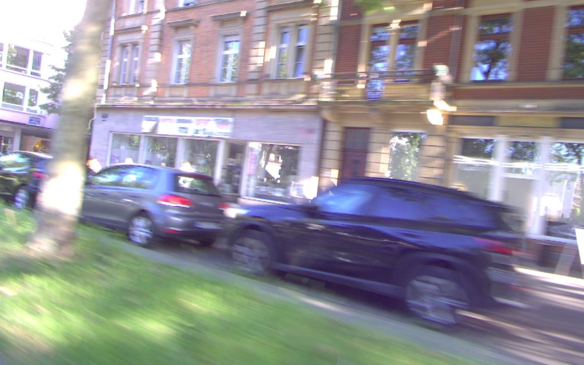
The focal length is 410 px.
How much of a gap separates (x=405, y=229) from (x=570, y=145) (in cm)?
920

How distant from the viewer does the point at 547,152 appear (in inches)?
424

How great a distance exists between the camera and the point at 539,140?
11.0m

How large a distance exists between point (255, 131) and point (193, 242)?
334 inches

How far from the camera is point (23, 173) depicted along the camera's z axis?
10.3 m

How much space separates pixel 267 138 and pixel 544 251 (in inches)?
410

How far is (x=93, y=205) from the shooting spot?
8.17 meters

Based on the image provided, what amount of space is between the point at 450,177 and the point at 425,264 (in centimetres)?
825

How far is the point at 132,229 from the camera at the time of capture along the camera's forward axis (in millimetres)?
7484

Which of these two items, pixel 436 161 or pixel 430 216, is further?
pixel 436 161

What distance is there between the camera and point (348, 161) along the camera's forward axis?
47.9 ft

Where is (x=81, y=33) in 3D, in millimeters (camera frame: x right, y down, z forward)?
(-2618, -1791, 5403)

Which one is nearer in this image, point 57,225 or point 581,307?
point 57,225

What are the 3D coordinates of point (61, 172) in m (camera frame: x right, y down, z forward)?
(-2.86, -0.12, 5.38)

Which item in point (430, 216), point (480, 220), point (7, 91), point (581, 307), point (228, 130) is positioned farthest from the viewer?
point (7, 91)

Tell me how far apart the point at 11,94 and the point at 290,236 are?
134 feet

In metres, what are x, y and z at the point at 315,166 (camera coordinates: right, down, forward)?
(0.89, -0.58, 14.94)

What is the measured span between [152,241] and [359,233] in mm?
3901

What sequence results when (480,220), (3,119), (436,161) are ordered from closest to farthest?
(480,220) → (436,161) → (3,119)

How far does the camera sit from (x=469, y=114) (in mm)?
12006

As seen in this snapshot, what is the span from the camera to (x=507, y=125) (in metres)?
11.4

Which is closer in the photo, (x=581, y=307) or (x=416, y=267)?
(x=416, y=267)

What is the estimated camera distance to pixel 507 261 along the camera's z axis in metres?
4.13
